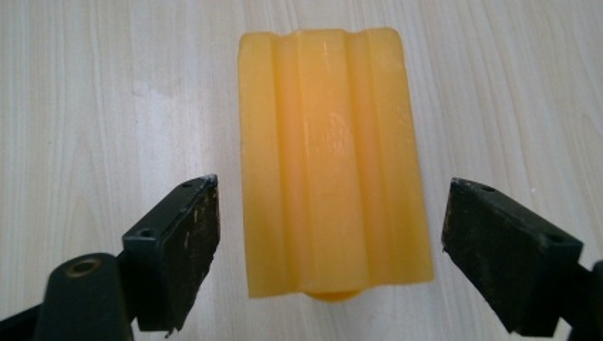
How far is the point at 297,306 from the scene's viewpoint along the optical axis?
19.7cm

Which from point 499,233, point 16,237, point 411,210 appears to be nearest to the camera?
point 499,233

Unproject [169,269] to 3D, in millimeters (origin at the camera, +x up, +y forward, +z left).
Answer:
(-21, 67, 28)

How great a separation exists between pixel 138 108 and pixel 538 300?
22.9cm

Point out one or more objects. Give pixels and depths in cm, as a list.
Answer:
- orange block (333, 159): 12.4 cm

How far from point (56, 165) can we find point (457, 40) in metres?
0.295

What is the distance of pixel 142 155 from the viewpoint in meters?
0.207

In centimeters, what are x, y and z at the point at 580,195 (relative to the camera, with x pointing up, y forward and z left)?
(-1.8, 21.4, -19.6)

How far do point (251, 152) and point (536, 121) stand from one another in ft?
0.709

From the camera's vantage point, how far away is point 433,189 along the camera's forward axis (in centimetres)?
21.1

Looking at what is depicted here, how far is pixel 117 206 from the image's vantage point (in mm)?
201

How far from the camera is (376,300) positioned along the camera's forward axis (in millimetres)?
199

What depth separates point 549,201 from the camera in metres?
0.213

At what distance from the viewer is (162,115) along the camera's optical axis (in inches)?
8.33

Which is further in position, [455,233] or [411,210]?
[411,210]

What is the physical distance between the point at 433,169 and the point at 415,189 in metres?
0.101

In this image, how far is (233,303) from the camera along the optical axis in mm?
195

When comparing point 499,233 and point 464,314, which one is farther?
point 464,314
